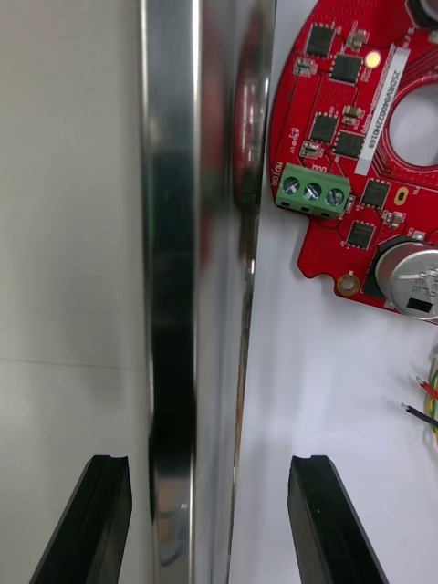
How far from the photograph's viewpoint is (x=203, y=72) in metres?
0.063

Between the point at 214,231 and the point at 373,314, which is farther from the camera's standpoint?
the point at 373,314

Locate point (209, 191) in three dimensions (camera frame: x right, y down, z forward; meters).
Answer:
(0.000, -0.020, 0.071)

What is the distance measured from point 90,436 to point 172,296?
78 mm

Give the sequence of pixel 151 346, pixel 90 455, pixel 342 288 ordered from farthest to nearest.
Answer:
pixel 90 455
pixel 342 288
pixel 151 346

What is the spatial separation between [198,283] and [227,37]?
4.8 cm

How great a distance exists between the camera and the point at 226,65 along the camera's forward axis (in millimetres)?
70

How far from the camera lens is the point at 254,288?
0.340 feet

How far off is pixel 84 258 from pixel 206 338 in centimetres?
4.8

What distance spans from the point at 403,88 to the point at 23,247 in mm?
107

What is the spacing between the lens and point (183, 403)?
80mm

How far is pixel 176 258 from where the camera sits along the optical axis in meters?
0.070

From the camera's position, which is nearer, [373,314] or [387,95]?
[387,95]

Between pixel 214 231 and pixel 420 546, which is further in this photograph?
pixel 420 546

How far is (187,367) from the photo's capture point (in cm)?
7.7

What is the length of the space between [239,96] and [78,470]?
0.129m

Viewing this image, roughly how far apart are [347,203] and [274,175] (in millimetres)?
20

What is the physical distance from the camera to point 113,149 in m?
0.096

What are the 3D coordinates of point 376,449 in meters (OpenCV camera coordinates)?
(0.055, 0.053, 0.119)

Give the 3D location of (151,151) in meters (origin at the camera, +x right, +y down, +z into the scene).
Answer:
(-0.011, -0.026, 0.065)

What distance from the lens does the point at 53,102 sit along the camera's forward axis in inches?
3.67

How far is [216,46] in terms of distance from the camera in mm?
65

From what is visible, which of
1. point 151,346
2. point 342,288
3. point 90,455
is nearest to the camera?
point 151,346
